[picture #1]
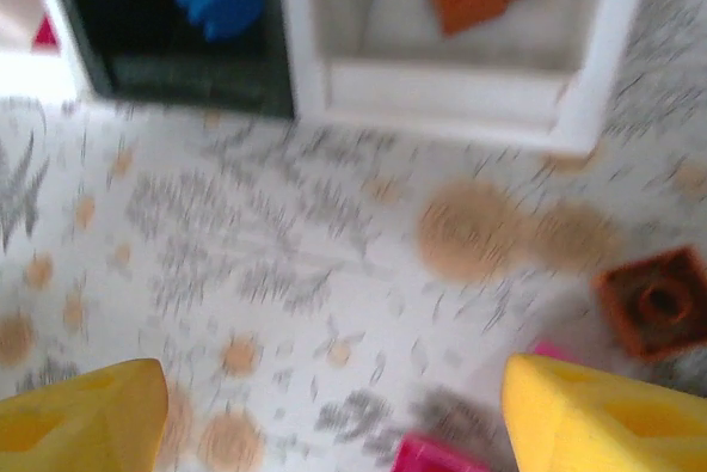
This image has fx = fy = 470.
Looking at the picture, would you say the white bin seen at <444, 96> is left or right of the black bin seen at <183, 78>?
right
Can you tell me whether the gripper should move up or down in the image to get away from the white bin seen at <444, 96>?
down
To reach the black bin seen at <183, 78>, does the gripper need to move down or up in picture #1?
up
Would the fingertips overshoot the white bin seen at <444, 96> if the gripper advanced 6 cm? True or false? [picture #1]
false
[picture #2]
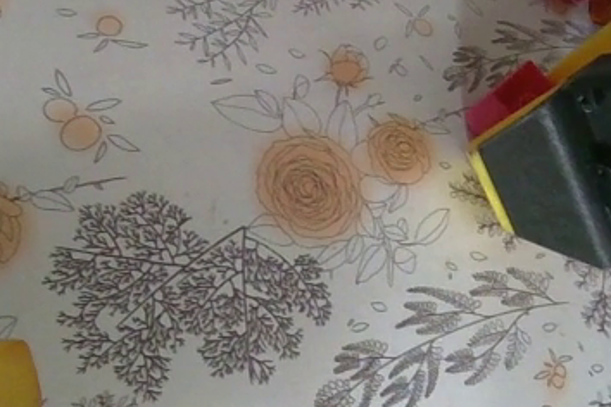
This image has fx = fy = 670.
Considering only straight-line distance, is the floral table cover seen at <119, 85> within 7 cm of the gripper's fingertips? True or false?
false
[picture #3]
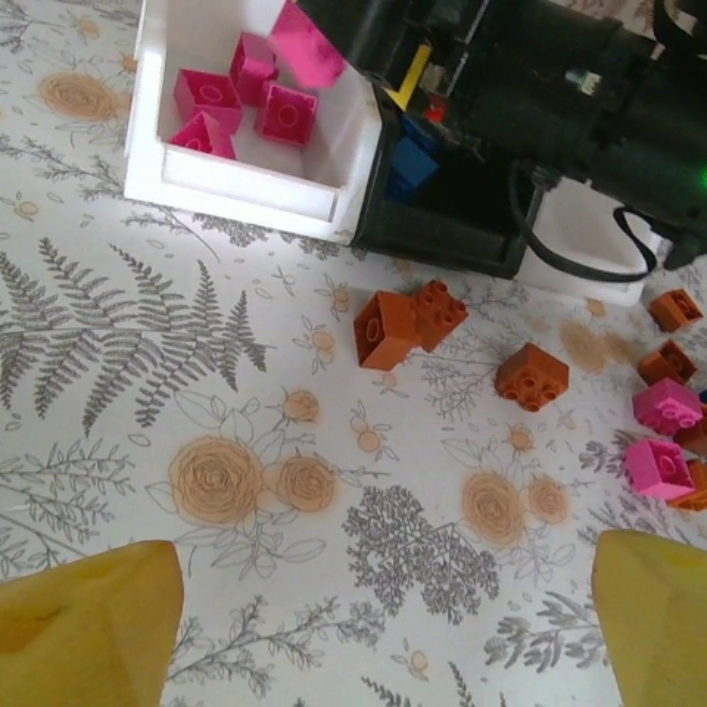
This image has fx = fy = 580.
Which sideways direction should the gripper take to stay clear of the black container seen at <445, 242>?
left
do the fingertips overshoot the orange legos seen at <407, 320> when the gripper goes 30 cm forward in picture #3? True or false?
true
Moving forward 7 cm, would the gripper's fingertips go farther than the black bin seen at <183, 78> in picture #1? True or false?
false
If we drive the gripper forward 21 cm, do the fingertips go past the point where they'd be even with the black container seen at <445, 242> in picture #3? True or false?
false
